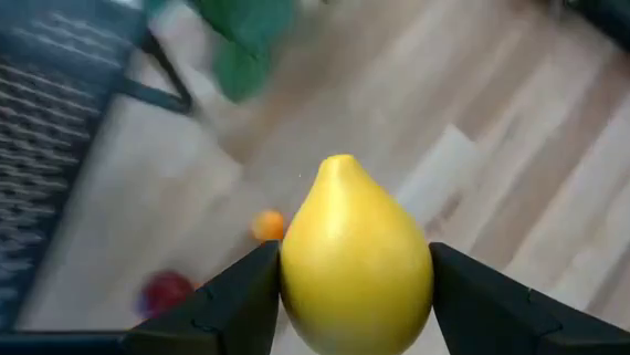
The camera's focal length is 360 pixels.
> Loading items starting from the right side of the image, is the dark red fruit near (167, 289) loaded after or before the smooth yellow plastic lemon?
after
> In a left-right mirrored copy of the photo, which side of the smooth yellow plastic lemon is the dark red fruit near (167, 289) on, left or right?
right
